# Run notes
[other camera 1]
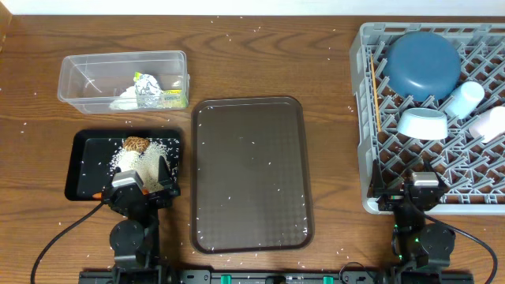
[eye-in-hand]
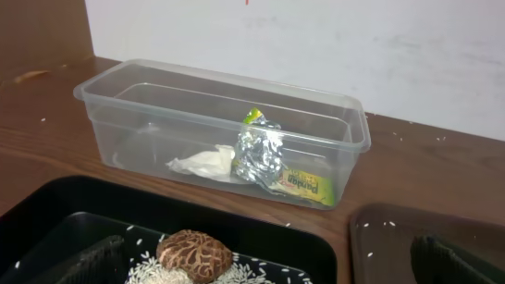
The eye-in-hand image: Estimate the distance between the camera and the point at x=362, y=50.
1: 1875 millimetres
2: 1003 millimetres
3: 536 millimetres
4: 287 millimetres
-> 3
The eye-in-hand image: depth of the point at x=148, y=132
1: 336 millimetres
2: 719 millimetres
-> 1
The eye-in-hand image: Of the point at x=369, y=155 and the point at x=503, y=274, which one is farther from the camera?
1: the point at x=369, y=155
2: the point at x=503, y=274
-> 1
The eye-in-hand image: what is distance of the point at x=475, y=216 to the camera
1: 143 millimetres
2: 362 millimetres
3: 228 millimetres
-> 2
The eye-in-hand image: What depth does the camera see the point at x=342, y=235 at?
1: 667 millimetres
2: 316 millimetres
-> 2
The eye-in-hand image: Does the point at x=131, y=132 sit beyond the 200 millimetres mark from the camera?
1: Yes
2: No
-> 1
